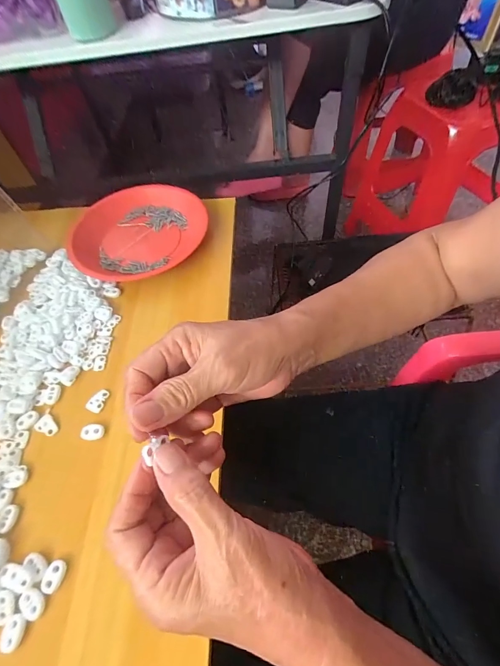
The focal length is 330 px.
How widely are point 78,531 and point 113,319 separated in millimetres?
228

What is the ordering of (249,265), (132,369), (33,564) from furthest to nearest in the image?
1. (249,265)
2. (33,564)
3. (132,369)

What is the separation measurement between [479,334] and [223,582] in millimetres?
403

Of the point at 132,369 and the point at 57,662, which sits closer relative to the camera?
the point at 132,369

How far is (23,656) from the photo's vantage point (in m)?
0.245

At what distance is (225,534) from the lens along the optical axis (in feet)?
0.536

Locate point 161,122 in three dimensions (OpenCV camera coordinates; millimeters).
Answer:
(-340, -811, 1292)

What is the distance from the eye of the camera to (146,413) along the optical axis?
0.628ft

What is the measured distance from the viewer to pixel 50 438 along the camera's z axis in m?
0.340

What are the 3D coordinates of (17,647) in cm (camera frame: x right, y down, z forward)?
(-17.3, 23.5, 24.7)

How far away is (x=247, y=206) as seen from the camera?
1320 mm

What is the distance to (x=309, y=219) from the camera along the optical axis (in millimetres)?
1265

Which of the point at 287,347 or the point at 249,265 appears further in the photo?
the point at 249,265

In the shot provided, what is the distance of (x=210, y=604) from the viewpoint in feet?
0.516

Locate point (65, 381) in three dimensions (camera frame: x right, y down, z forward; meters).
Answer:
(-0.205, 0.054, 0.372)

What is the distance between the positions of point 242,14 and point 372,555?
0.748m

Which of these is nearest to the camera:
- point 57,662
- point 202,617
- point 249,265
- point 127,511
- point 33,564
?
point 202,617

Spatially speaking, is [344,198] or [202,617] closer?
[202,617]

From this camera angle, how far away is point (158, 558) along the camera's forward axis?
0.171m

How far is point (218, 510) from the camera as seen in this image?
0.561 feet

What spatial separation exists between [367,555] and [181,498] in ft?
1.010

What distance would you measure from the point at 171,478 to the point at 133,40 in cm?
62.2

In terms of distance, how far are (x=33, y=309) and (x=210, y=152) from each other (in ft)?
4.193
